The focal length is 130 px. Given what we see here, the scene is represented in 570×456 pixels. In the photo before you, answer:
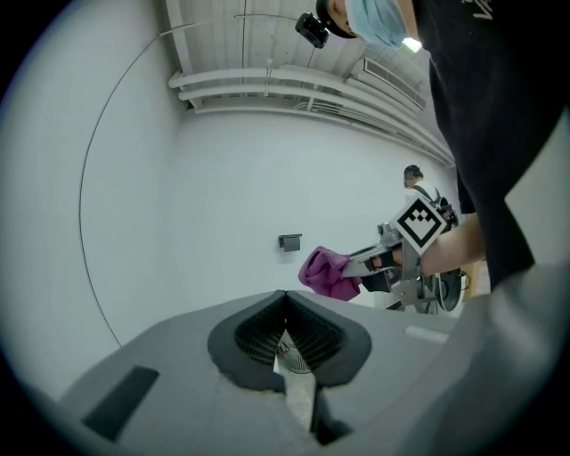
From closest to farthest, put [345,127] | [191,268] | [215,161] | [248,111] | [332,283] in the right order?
[332,283] → [191,268] → [215,161] → [248,111] → [345,127]

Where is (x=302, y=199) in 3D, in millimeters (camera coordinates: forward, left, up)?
(1259, -149, 249)

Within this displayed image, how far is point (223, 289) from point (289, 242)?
0.69 m

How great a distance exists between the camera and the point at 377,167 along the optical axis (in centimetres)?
156.1

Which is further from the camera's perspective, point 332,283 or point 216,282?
point 216,282

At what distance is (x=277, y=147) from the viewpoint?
51.40 inches

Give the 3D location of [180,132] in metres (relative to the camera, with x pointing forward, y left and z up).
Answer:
(1.104, 1.211, 1.071)

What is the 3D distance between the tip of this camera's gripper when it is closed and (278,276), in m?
1.09

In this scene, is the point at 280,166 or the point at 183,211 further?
the point at 280,166

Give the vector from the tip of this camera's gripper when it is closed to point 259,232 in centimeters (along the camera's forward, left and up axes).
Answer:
(103.1, 24.1, 0.2)

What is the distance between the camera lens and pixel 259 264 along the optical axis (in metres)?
1.11

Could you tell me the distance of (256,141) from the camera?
127.3 cm

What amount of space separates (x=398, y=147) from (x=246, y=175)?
2.65 metres

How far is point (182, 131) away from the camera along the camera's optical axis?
1111 mm

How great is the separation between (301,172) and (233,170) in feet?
2.19

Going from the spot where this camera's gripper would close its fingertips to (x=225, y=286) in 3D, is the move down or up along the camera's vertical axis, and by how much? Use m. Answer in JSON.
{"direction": "down", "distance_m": 0.460}

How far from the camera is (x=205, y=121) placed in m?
1.19

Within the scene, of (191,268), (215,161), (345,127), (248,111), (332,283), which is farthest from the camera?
(345,127)

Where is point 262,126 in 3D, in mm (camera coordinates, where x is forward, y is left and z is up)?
(1316, 278, 1131)

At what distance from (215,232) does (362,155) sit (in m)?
1.95

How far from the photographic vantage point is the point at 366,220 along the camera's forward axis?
1.38 metres

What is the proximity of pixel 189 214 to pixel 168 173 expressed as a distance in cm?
51.5

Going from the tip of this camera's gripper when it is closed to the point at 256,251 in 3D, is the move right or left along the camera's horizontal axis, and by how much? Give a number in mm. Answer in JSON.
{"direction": "left", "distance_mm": 269}

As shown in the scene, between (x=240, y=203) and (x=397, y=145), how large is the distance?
9.232 ft

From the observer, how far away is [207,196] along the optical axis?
1.10 metres

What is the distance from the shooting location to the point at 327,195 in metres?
1.32

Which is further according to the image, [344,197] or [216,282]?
[344,197]
